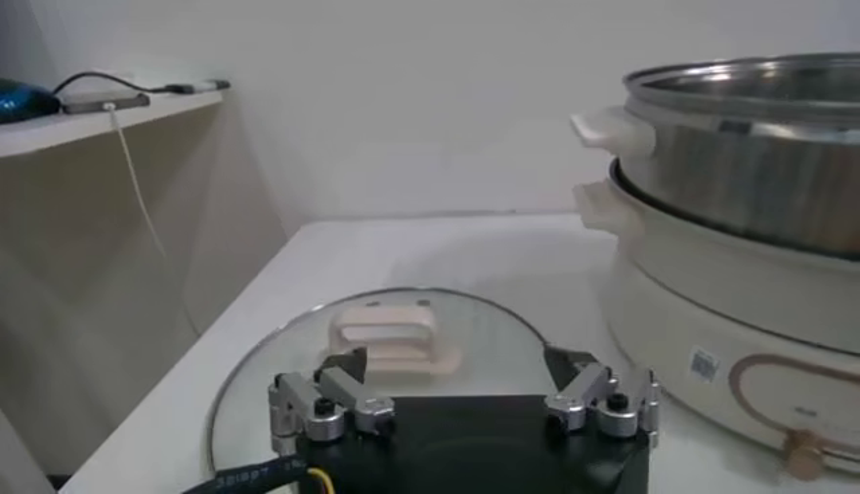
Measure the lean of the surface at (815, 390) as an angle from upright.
about 5 degrees

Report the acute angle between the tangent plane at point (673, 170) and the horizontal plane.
about 87 degrees

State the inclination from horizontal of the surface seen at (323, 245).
about 0 degrees

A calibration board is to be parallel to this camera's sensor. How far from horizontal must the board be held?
about 64 degrees

